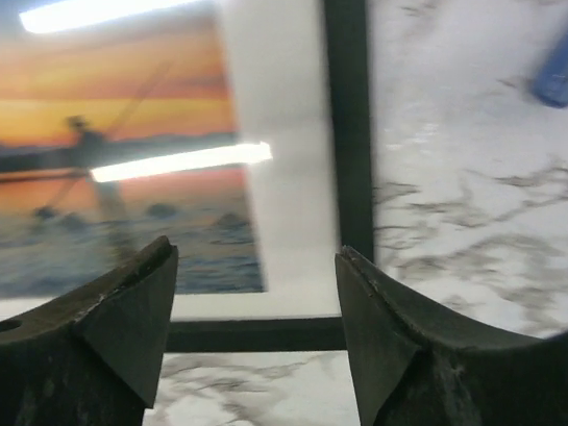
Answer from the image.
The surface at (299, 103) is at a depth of 20 centimetres.
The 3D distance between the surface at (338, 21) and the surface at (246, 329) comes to 20 centimetres.
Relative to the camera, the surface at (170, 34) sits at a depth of 19 centimetres.
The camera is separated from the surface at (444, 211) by 23 centimetres.
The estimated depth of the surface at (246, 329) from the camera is 28 centimetres.
